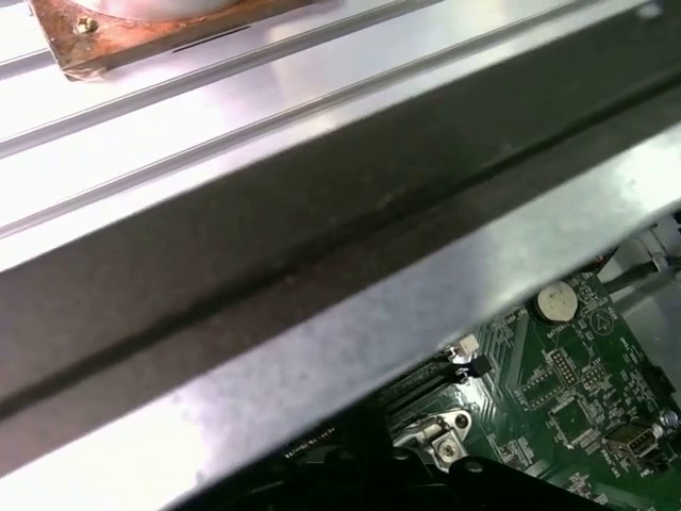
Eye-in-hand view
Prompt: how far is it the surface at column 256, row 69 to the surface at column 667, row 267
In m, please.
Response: ~0.248 meters.

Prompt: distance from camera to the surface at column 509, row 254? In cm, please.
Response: ~3.4 centimeters.

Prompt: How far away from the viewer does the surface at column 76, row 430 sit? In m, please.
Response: ~0.026 meters.

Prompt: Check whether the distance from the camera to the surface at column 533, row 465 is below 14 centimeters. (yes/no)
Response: No.

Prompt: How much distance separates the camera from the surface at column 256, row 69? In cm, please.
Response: ~22.9 centimeters.

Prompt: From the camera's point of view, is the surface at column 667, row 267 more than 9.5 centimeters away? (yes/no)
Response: Yes.

